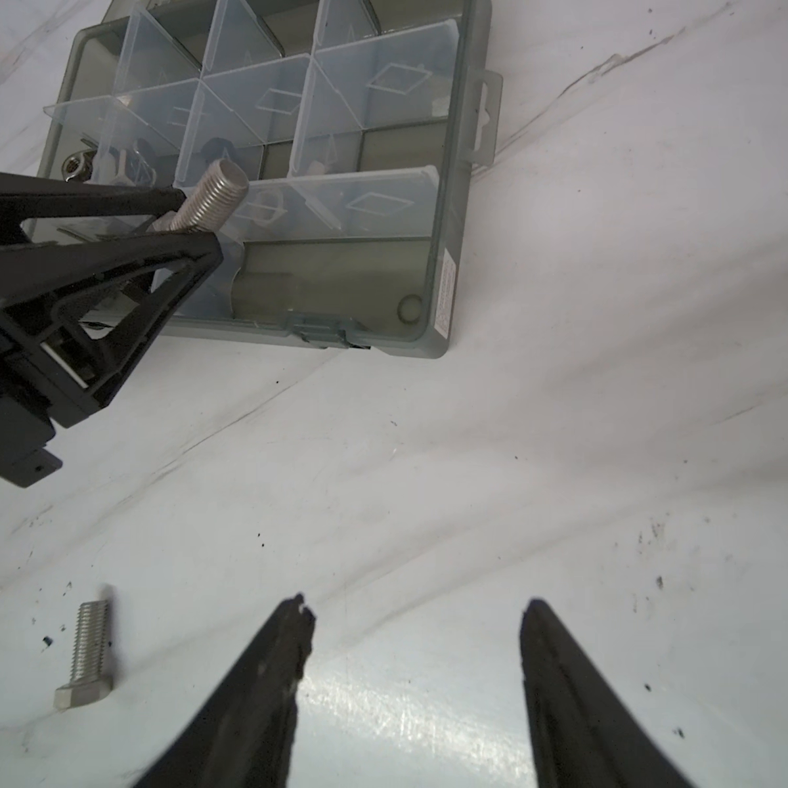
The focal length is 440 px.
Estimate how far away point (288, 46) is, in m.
0.293
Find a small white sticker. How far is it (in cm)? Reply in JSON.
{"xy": [446, 274], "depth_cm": 19.5}
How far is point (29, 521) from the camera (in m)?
0.315
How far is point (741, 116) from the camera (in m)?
0.195
